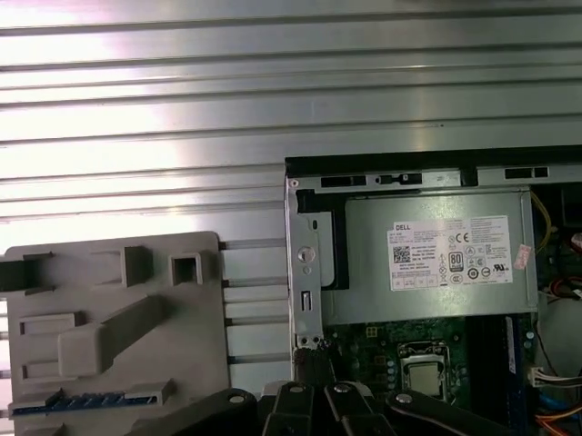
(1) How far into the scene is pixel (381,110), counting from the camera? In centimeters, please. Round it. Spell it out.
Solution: Thirty-eight centimetres
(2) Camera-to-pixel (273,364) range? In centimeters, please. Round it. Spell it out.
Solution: Thirty-seven centimetres
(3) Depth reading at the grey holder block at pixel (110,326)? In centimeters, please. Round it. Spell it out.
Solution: Twenty-five centimetres
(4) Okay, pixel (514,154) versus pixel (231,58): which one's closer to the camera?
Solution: Pixel (514,154)
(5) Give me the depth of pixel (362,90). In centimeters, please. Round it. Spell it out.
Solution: Thirty-eight centimetres
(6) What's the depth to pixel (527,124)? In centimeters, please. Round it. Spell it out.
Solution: Thirty-nine centimetres
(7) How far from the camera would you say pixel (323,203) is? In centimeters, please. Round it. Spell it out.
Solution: Twenty-one centimetres
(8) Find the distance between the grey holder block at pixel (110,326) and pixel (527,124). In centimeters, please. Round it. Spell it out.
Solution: Forty-five centimetres
